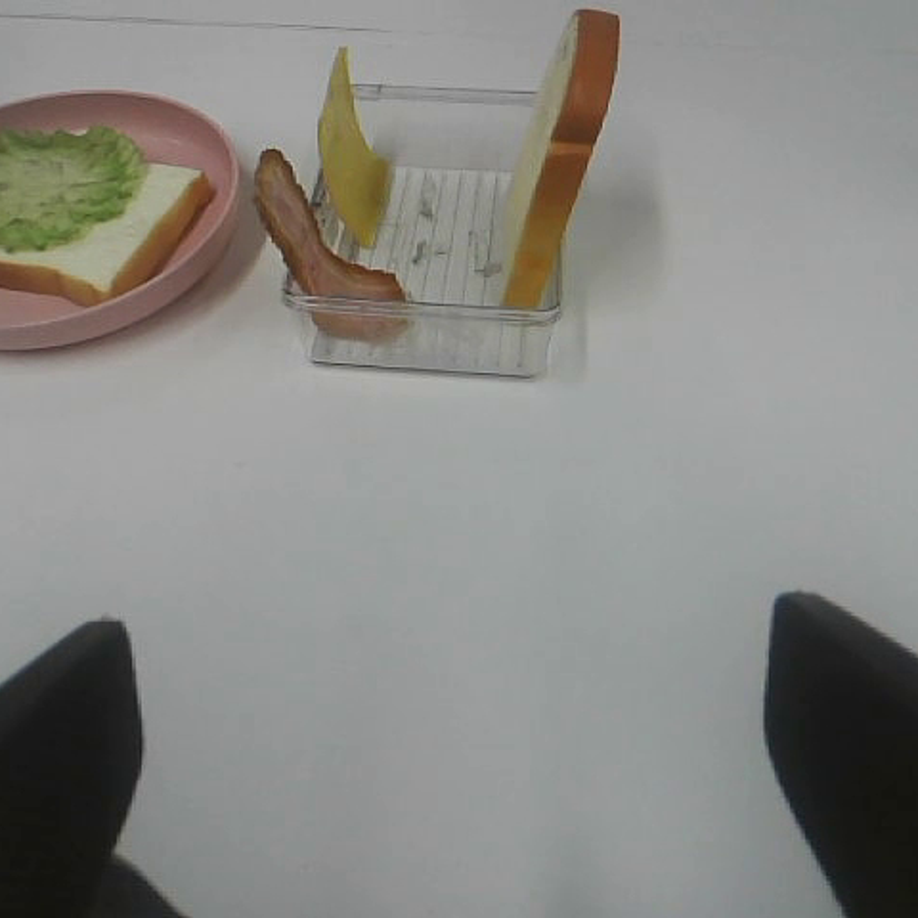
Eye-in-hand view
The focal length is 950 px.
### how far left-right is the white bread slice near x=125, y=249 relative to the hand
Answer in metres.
0.157m left

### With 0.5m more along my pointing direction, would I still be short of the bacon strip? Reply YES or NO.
NO

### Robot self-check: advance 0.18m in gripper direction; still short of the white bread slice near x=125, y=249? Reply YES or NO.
YES

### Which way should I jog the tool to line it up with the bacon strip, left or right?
Left

